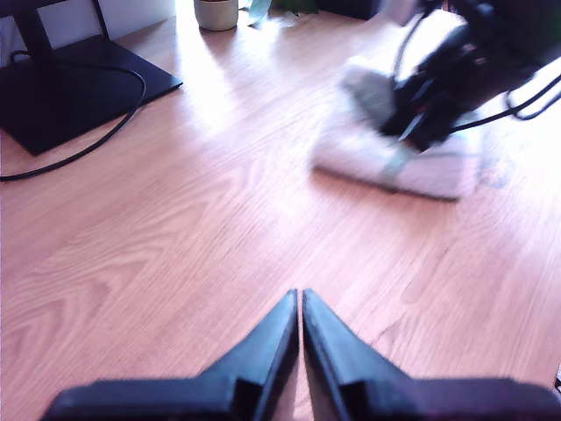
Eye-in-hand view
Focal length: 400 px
Give the depth of the towel at (439,170) relative to the camera. 342 mm
Calculate the distance from the pot at (216,13) to the towel at (439,170). 396 mm
How far into the scene is the pot at (216,13), counting from the camera? 554 mm
How much distance separates the camera from the spot at pixel (103,58)? 496 mm
what is distance of the spot at pixel (344,259) to the camera 304 mm
Less than 800 mm from the camera: is that where the spot at pixel (418,77) is? yes
